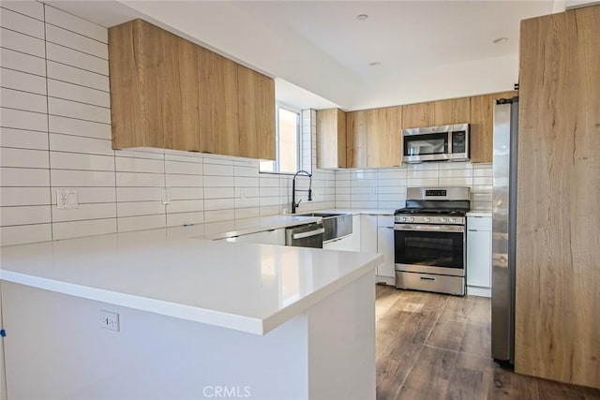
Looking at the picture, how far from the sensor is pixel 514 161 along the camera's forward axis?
2182 mm

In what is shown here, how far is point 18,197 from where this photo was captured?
1671mm

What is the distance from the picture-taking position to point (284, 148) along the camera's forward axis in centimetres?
414

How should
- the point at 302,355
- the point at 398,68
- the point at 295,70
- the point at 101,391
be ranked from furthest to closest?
1. the point at 398,68
2. the point at 295,70
3. the point at 101,391
4. the point at 302,355

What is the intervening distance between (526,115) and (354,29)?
1.54 metres

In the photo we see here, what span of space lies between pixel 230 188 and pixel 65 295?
5.96 ft

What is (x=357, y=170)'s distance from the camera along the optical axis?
15.8 feet

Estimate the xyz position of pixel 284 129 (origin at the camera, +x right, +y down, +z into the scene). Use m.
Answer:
(-0.18, -0.82, 4.18)

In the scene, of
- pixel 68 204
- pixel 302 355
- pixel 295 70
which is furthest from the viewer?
pixel 295 70

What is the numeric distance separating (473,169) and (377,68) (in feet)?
5.18

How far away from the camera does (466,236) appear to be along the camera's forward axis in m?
3.68

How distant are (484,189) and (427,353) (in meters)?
2.36

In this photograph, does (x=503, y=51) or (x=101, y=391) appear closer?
(x=101, y=391)

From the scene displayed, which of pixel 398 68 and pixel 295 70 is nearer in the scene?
pixel 295 70

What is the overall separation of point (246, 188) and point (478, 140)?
2.48m

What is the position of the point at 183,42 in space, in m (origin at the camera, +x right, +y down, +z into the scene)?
(-0.72, -0.97, 2.22)

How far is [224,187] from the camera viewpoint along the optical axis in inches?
118

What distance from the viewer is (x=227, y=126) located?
260 cm

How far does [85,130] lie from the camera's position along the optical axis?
1950 millimetres

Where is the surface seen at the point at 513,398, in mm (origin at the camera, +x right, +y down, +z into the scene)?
(1128, 1051, 1904)

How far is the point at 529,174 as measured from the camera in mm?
2086

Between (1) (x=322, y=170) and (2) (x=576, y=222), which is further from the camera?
(1) (x=322, y=170)

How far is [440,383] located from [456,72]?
3137 millimetres
